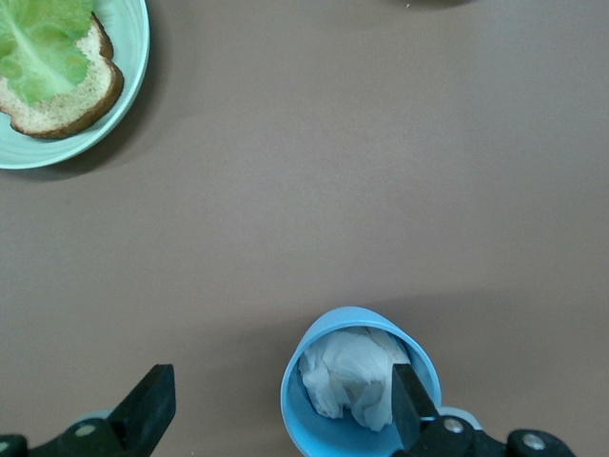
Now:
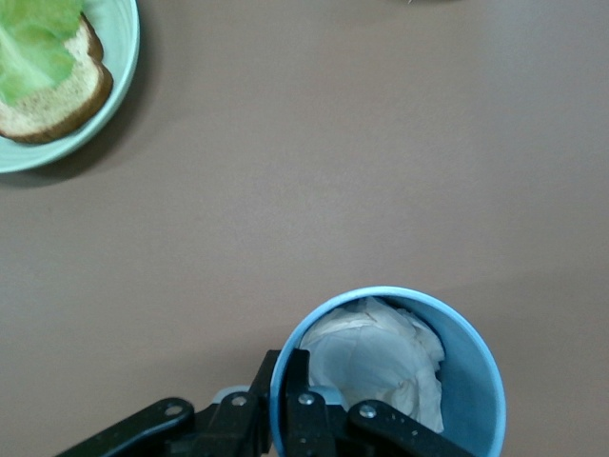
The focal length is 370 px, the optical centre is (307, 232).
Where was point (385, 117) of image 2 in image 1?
[382, 119]
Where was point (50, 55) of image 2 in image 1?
[65, 56]
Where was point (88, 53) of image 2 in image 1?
[100, 53]
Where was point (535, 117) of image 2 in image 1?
[520, 121]
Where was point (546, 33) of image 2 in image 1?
[534, 41]
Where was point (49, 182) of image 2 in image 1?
[66, 176]
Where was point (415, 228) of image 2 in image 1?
[407, 222]
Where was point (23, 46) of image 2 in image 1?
[39, 47]
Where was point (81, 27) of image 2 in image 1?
[92, 26]
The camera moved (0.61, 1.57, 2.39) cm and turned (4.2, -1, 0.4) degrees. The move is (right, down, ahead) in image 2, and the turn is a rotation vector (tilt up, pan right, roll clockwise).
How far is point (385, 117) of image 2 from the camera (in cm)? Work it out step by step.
Same point in image 1: (382, 119)
Lens distortion: small
Without the rotation = (382, 119) rotated by (-4.2, 1, -0.4) degrees = (387, 147)
Parallax in y = 147 - 117 = 30 px
Pixels from centre = 147 - 232 = -85 px
Depth = (focal length * move down - pixels from centre * move ahead) / parallax = (370 * 1.57 - (-85) * 2.39) / 30 = (580.9 - (-203.15)) / 30 = 784.05 / 30 = 26.1 cm
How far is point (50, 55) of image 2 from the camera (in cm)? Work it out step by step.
Same point in image 1: (65, 56)
Lens distortion: small
Without the rotation = (65, 56) rotated by (-4.2, 1, -0.4) degrees = (80, 91)
Parallax in y = 91 - 55 = 36 px
Pixels from centre = 91 - 232 = -141 px
Depth = (focal length * move down - pixels from centre * move ahead) / parallax = (370 * 1.57 - (-141) * 2.39) / 36 = (580.9 - (-336.99)) / 36 = 917.89 / 36 = 25.5 cm
